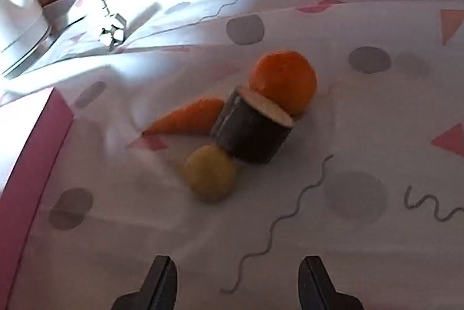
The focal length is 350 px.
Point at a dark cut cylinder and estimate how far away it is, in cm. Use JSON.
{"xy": [251, 126], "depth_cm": 16.5}
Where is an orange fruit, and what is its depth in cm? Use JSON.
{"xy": [283, 76], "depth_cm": 18.8}
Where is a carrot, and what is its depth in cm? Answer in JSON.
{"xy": [194, 118], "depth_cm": 20.3}
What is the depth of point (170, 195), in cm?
18.3
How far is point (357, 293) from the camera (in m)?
0.130
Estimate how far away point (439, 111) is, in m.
0.181
